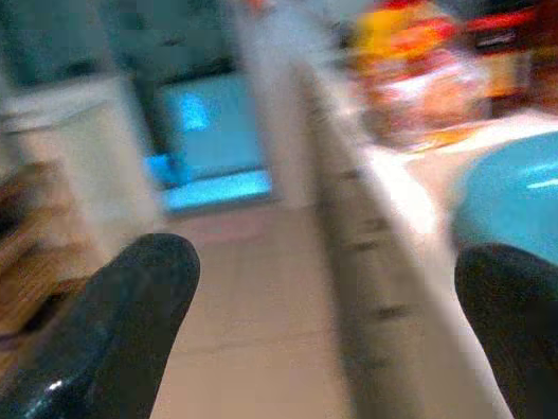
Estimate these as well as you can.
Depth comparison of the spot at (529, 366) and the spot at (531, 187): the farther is the spot at (531, 187).
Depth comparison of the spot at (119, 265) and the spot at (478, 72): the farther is the spot at (478, 72).
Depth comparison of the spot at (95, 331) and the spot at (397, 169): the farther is the spot at (397, 169).
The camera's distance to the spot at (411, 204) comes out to 342 mm.
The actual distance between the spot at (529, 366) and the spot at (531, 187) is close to 258 mm.
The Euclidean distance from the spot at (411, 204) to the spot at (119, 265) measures 296 mm.
